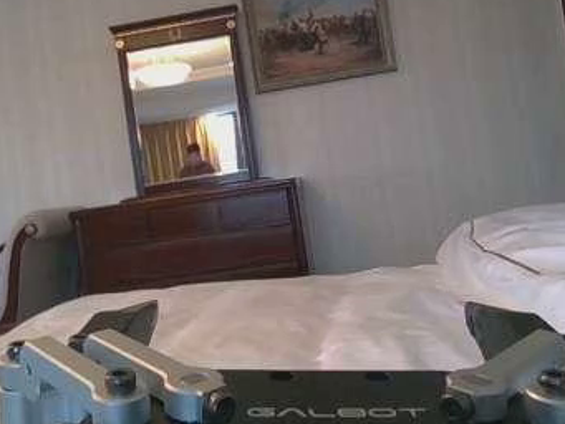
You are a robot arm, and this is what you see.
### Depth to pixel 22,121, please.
around 3.61 m

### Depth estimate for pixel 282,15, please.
around 3.46 m

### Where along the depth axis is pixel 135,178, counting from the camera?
around 3.55 m

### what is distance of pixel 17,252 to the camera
around 2.93 m

